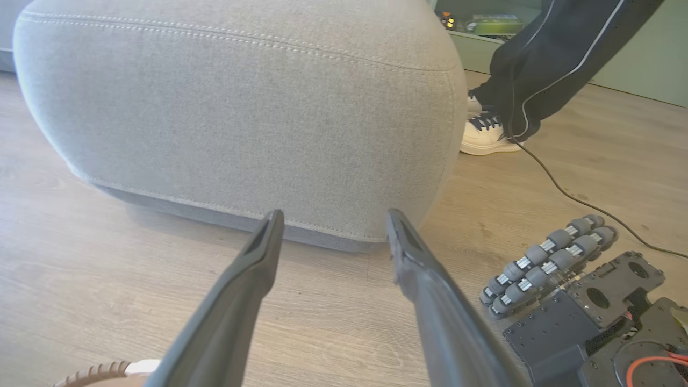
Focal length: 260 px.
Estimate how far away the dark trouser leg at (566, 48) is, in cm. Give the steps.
Real size ≈ 16.4 cm
Edge pixels: (543, 25), (593, 75)
Apparent size = sqrt((593 - 543)^2 + (75 - 25)^2) = 71 px
Depth = focal length * real size / apparent size = 260 * 16.4 / 71 = 60.1 cm
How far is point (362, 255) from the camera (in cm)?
47.6
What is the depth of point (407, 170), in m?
0.28
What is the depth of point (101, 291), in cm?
37.0
